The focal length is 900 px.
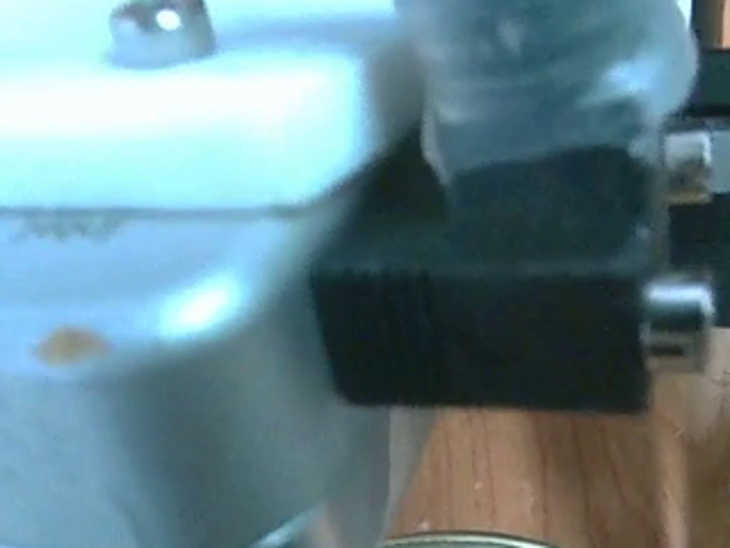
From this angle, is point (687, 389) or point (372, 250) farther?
point (687, 389)

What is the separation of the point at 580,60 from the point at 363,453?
25 millimetres

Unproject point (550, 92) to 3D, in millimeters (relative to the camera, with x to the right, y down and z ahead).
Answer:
(9, -9, 44)

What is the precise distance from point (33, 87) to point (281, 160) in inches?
0.66

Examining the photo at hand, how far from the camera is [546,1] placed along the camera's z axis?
42mm

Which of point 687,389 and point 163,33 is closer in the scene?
point 163,33

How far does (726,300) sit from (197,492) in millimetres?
64

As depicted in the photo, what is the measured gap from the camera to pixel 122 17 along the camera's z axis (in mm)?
52

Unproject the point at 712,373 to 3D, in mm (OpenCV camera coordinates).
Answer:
(66, 19, 164)

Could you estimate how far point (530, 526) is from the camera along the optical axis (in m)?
0.161

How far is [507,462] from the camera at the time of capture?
0.544 ft

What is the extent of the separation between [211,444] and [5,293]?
1.2 cm

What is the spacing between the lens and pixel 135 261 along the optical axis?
4.4cm

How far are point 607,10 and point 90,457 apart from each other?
0.032 m

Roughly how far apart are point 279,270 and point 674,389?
138 mm

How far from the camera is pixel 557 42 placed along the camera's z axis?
0.043m

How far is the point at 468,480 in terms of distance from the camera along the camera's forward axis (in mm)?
166

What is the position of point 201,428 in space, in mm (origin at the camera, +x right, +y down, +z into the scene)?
(-8, 7, 42)

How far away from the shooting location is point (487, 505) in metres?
0.164

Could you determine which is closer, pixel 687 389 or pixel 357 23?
pixel 357 23

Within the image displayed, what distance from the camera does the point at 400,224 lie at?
47 millimetres
